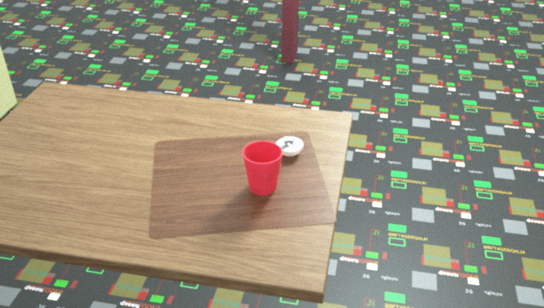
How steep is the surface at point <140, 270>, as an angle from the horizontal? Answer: 90°.
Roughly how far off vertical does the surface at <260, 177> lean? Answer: 8°.
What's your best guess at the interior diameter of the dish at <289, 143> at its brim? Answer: 5.6 cm.
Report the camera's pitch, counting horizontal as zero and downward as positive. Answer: 35°.
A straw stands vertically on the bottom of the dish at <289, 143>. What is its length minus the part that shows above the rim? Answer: 1.6 cm.
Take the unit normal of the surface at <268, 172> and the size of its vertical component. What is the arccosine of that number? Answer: 82°.
